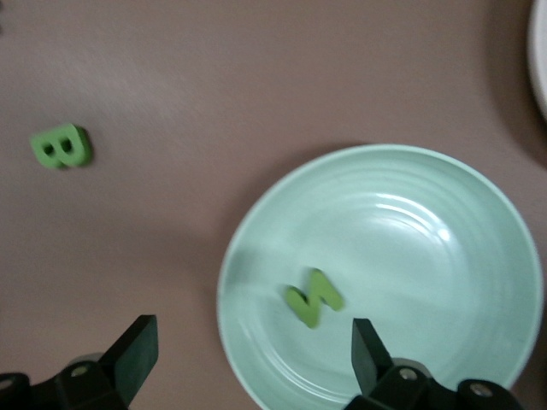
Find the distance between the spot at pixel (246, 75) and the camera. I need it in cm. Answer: Roughly 21.0 cm
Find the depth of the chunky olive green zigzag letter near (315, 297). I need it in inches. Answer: Roughly 8.5 in
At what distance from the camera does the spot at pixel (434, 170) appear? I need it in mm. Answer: Roughly 198 mm
